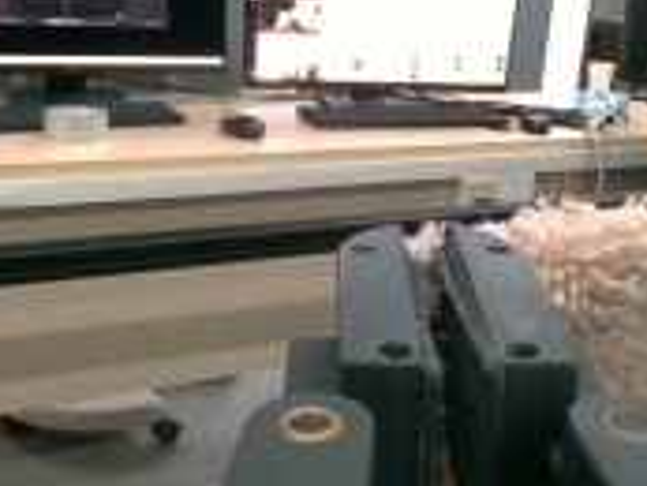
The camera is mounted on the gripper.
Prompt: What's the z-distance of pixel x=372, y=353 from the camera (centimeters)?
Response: 8.1 cm

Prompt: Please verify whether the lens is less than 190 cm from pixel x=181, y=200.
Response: Yep

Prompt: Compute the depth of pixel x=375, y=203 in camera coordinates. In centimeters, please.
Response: 143.2 cm

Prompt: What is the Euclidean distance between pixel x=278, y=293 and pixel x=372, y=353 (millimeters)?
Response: 1380 mm

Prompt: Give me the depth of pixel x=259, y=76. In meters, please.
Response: 1.685 m

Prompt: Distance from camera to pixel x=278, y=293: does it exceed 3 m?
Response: Nope

